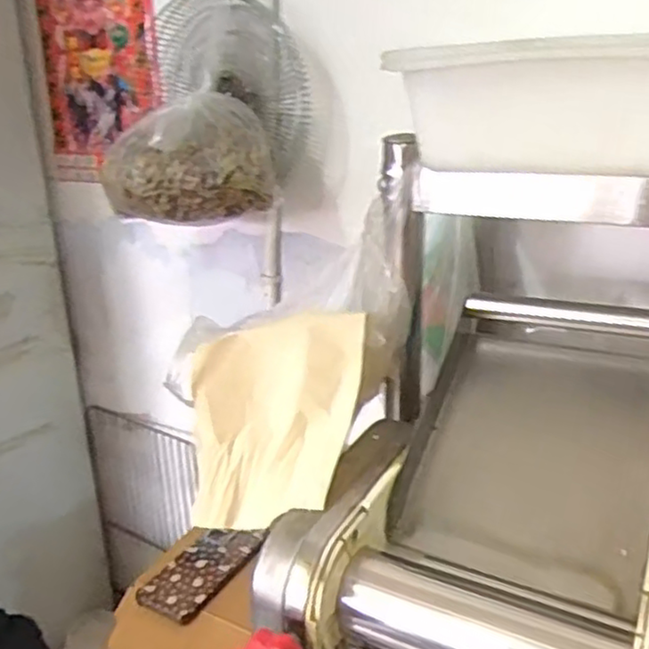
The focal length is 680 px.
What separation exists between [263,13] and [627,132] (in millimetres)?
604

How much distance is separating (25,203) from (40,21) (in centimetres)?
31.5

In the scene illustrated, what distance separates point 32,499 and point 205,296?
0.585 m

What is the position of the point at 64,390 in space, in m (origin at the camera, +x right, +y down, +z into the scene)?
(-0.531, 0.134, 1.386)

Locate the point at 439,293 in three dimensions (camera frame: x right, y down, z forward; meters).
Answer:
(0.129, -0.035, 0.757)

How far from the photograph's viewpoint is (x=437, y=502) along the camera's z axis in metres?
0.547

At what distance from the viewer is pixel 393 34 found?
1027 millimetres

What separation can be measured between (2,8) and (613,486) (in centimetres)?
118.7

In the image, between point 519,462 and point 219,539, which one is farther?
point 219,539

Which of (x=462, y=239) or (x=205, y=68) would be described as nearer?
(x=462, y=239)

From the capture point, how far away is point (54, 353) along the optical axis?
1.320 metres

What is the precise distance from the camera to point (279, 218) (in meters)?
1.014

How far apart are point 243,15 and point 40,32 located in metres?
0.447

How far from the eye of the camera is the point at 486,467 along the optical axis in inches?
22.10

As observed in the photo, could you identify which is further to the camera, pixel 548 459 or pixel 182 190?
pixel 182 190

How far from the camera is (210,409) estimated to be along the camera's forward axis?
22.00 inches

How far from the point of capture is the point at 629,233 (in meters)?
0.793

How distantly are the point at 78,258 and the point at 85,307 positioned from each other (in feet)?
0.322

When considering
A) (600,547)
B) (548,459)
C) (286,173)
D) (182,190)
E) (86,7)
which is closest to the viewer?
(600,547)

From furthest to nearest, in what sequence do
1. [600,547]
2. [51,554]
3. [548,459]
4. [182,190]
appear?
[51,554] → [182,190] → [548,459] → [600,547]

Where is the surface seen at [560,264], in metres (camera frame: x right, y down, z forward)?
(0.290, -0.074, 0.833)

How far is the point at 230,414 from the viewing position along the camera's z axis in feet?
1.828

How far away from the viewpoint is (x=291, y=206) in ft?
3.251
